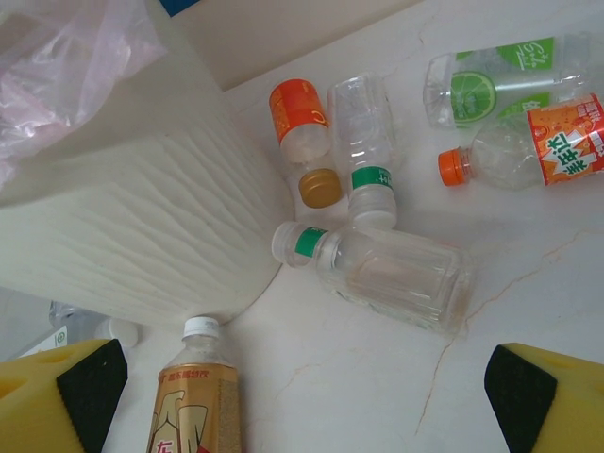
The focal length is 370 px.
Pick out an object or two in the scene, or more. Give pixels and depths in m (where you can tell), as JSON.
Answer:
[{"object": "clear white-capped bottle", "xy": [392, 274]}, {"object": "bin", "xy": [142, 236], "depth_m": 0.240}]

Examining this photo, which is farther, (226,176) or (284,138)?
(284,138)

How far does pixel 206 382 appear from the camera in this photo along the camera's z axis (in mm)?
283

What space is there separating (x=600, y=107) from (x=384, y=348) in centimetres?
22.4

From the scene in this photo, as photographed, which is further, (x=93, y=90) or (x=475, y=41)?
(x=475, y=41)

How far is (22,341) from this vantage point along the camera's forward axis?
50.8cm

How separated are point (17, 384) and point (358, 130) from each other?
31.7cm

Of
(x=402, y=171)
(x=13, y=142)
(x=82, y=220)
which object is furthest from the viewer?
(x=402, y=171)

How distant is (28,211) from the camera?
0.187 m

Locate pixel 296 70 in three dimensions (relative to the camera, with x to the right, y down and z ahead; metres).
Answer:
(-0.005, -0.223, 0.528)

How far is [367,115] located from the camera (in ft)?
1.143

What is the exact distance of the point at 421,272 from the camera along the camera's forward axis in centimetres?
26.4

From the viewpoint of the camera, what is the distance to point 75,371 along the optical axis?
0.076 m

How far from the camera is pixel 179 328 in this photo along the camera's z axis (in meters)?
0.353

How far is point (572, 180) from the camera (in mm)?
285

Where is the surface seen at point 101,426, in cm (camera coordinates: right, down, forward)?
(-4.7, 4.7, 8.6)

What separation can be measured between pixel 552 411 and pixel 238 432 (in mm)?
269

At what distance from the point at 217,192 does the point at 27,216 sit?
0.372ft
